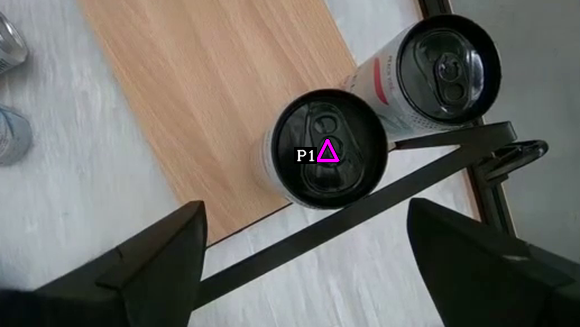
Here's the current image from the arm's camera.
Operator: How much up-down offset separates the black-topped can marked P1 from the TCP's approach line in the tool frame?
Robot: Up 0.2cm
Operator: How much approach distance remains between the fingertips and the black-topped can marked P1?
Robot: ~5.9cm
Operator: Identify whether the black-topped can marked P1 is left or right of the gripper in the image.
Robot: Right
